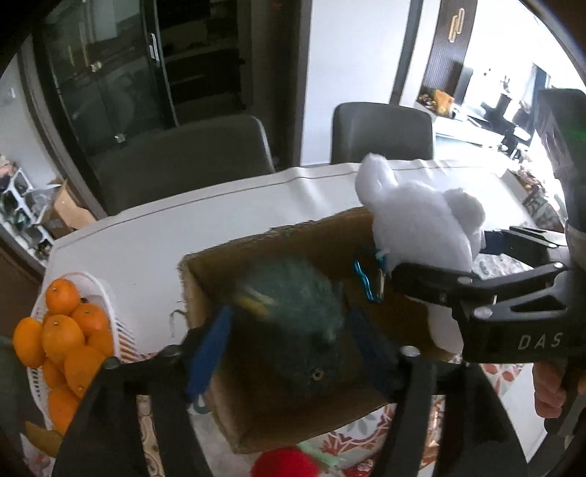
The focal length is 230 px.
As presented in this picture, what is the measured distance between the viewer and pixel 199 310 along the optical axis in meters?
0.157

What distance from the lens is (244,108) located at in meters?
1.230

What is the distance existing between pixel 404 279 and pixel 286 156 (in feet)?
5.124

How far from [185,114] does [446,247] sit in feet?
9.377

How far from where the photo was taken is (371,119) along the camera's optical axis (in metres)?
0.471

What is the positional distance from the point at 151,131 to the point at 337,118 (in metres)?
1.125

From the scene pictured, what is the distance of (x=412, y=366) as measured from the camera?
0.063 metres

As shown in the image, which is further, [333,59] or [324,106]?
[324,106]

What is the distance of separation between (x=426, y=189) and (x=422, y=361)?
0.322 ft

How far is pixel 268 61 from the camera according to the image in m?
0.968

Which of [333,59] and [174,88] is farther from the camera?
[174,88]

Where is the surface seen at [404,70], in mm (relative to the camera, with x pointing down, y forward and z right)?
(-2188, 1839, 1404)

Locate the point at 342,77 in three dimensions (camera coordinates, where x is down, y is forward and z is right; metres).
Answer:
(-0.959, 0.966, 0.289)

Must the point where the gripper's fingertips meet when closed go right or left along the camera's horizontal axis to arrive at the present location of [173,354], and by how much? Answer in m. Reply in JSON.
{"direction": "left", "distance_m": 0.045}

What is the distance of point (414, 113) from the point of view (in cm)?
49.0

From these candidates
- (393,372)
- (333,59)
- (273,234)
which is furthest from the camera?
(333,59)

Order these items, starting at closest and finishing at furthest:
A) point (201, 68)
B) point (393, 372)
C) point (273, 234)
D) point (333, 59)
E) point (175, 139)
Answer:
point (393, 372) < point (273, 234) < point (175, 139) < point (333, 59) < point (201, 68)

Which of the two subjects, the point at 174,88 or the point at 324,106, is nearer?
the point at 324,106

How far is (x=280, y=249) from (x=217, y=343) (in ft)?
0.343

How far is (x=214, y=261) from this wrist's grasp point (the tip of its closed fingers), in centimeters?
7.4

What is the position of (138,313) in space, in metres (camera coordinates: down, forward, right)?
(0.097, 0.275, -0.229)

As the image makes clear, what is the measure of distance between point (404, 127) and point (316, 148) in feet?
3.077

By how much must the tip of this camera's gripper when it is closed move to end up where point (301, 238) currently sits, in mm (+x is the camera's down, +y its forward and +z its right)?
(-44, 54, 9)

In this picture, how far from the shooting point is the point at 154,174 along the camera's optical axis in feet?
1.211

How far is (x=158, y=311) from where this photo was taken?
280 millimetres

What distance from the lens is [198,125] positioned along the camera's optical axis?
354 millimetres

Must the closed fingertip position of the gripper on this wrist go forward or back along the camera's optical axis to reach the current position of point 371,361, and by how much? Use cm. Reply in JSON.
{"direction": "back", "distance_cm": 5.1}
